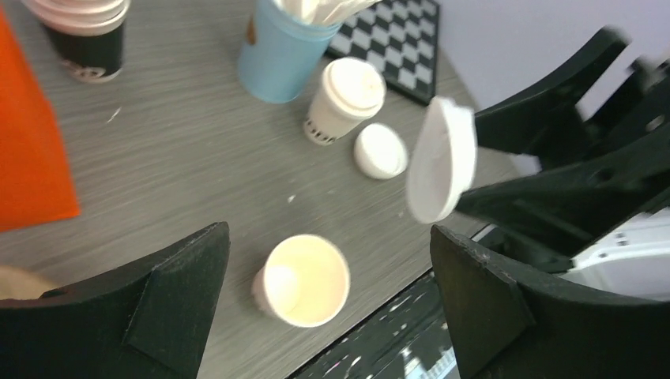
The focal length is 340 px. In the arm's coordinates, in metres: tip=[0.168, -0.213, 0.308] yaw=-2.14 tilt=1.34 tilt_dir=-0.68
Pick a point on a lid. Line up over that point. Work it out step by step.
Lid: at (440, 175)
Spot straight below the gripper: (219, 307)
Gap right in the image: about 0.081 m
Gap up in the image: about 0.052 m
Image right, in the arm's axes = (cos(yaw), sin(yaw)) = (cos(-2.14), sin(-2.14)) = (-0.539, -0.842)
Image up, in the arm's axes = (-sin(yaw), cos(yaw)) = (0.842, -0.539)
Move = gap right * image right + gap up * image up = 0.081 * (-0.539, -0.842) + 0.052 * (0.842, -0.539) = (0.000, -0.096) m
Goal = tip + move = (0.168, -0.213) + (0.000, -0.096) = (0.168, -0.309) m
Distance to move = sqrt(0.000^2 + (-0.096)^2) = 0.096 m
Already lined up (within 0.02 m)? 0.096 >= 0.02, so no
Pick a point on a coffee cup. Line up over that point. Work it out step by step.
Coffee cup: at (82, 23)
Spot straight below the gripper: (219, 307)
Gap right in the image: about -0.179 m
Gap up in the image: about 0.237 m
Image right, in the arm's axes = (cos(yaw), sin(yaw)) = (cos(-2.14), sin(-2.14)) = (-0.539, -0.842)
Image up, in the arm's axes = (-sin(yaw), cos(yaw)) = (0.842, -0.539)
Move = gap right * image right + gap up * image up = -0.179 * (-0.539, -0.842) + 0.237 * (0.842, -0.539) = (0.296, 0.023) m
Goal = tip + move = (0.168, -0.213) + (0.296, 0.023) = (0.464, -0.190) m
Distance to move = sqrt(0.296^2 + 0.023^2) = 0.297 m
Already lined up (within 0.02 m)? 0.297 >= 0.02, so no
